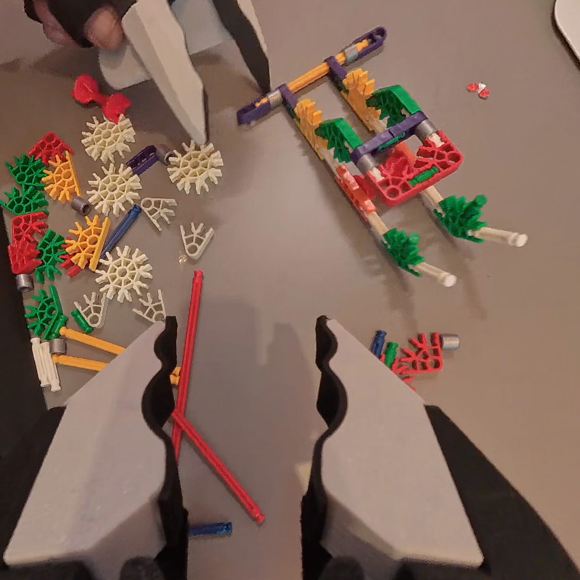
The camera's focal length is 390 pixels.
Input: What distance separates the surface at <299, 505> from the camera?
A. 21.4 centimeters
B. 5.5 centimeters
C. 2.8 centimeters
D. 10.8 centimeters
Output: A
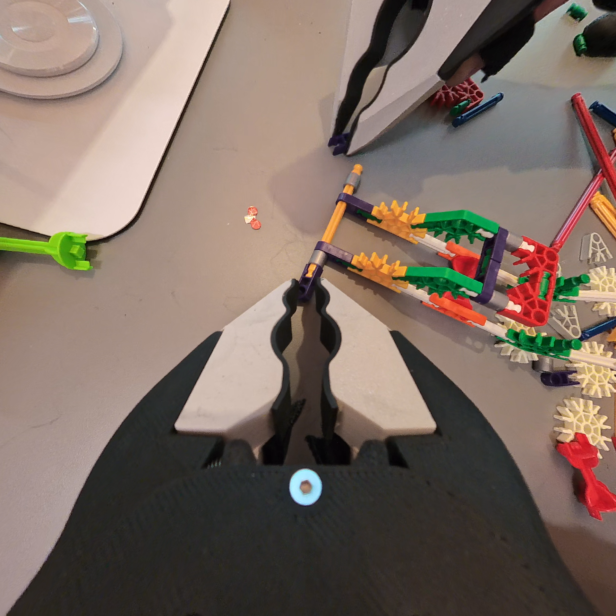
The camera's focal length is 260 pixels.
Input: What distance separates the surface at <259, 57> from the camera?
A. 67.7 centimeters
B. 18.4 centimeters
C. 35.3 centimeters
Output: B
